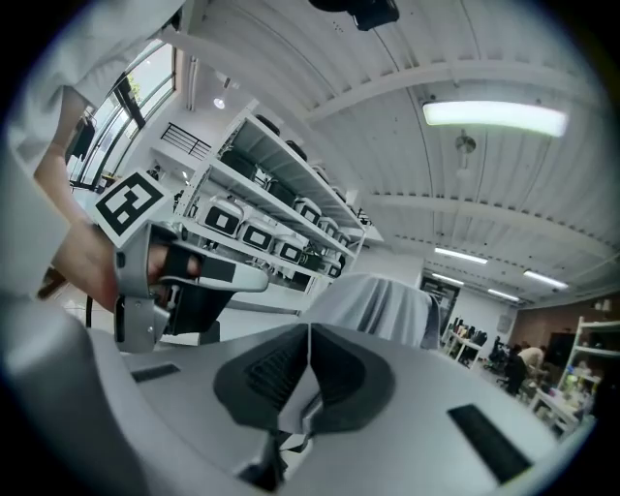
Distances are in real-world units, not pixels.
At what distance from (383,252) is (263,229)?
4927 millimetres

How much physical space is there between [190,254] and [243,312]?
1937 millimetres

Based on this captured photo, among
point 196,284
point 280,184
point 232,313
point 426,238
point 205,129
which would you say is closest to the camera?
point 196,284

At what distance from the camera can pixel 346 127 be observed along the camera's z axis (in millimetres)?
1592

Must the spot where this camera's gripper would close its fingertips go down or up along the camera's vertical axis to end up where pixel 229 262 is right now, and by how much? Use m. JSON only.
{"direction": "up", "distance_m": 0.040}

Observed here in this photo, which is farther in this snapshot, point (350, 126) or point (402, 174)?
point (402, 174)

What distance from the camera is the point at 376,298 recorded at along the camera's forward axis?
213 millimetres

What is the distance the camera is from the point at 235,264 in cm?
13.8

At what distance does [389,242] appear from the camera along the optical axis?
4301 millimetres

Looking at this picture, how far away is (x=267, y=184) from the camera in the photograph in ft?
3.830

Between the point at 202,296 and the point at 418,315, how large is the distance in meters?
0.342

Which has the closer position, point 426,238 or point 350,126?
point 350,126

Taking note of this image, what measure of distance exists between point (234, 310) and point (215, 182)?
1.477 m

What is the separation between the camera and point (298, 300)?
176.3 centimetres

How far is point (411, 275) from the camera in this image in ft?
14.135

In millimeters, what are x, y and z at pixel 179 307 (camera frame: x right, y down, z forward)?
(-150, 67, 127)

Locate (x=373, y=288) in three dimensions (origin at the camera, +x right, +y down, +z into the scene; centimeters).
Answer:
(10.0, 6.3, 22.0)

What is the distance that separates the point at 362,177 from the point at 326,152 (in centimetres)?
91.1

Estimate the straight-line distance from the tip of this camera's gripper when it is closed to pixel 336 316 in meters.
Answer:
0.107

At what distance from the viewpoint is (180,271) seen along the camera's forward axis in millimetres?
108

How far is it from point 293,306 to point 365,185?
2.561 metres

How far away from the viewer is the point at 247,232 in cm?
114.0

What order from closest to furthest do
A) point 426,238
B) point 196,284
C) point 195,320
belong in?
1. point 196,284
2. point 195,320
3. point 426,238

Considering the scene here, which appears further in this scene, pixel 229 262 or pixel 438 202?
pixel 438 202

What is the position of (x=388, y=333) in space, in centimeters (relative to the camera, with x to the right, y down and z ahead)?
(12.2, 13.3, 19.5)

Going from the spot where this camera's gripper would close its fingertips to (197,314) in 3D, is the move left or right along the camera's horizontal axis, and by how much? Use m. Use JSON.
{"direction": "left", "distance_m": 0.129}

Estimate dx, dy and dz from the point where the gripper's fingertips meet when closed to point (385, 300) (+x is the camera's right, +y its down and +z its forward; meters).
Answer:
(0.125, 0.029, 0.105)
